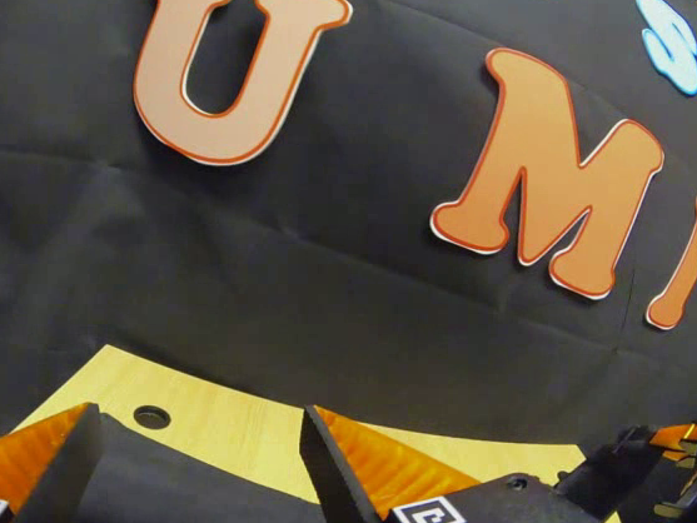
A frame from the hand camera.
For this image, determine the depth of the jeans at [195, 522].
around 35.7 centimeters
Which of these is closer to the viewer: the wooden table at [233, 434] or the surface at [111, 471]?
the surface at [111, 471]
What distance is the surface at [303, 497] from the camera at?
around 47.6 centimeters
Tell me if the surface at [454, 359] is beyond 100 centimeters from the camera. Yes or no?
no
